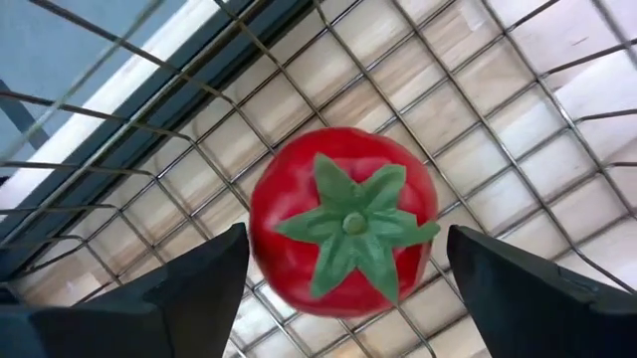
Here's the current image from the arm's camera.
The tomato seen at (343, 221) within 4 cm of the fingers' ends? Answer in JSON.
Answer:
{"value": true}
